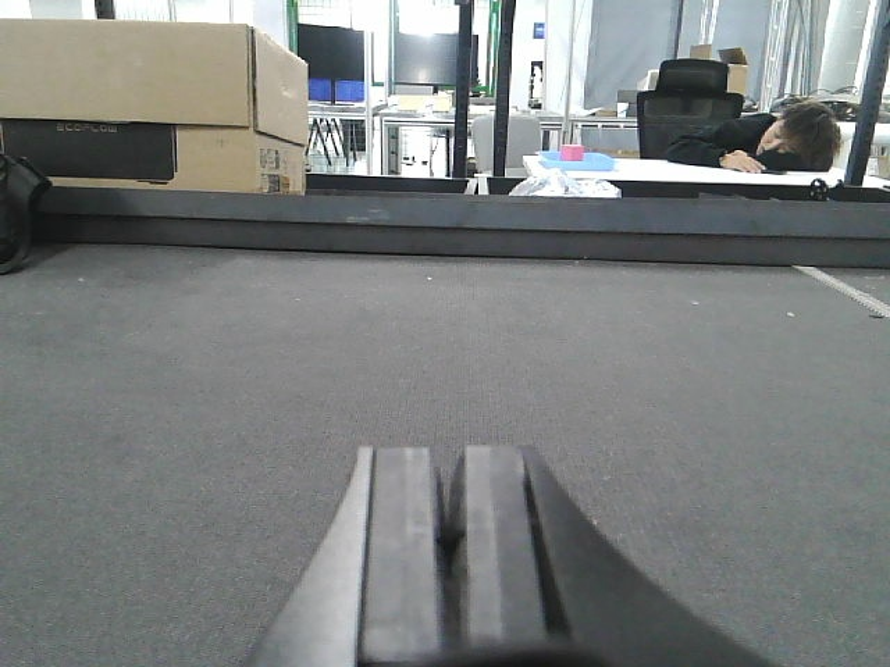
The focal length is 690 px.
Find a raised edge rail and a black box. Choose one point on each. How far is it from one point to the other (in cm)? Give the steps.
Raised edge rail: at (445, 224), depth ≈ 90.5 cm
Black box: at (88, 152), depth ≈ 92.6 cm
Difference across the image ≈ 48.6 cm
Depth difference = 92.6 - 90.5 = 2.1 cm
Total distance = sqrt(difference across the image^2 + depth difference^2) = sqrt(48.6^2 + 2.1^2) = 48.6 cm
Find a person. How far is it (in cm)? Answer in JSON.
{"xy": [772, 139], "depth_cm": 219.3}
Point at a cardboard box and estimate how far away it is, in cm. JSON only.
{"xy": [141, 84], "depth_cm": 89.7}
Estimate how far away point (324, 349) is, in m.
0.606
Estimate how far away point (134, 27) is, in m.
0.896
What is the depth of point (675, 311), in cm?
72.0
